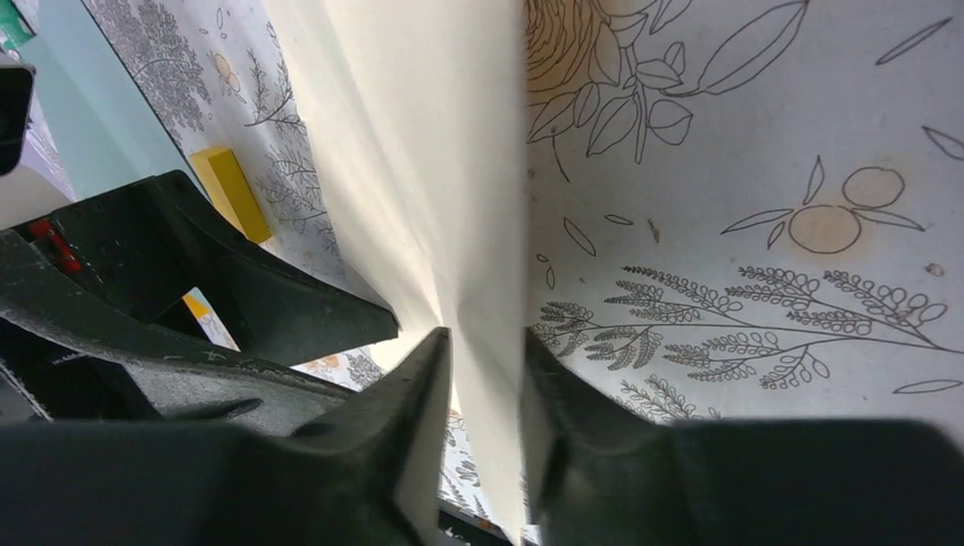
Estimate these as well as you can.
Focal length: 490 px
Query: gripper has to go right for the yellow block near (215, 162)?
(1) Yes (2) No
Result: (2)
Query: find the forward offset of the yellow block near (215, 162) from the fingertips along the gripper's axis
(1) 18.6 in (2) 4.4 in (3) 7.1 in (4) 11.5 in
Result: (2)
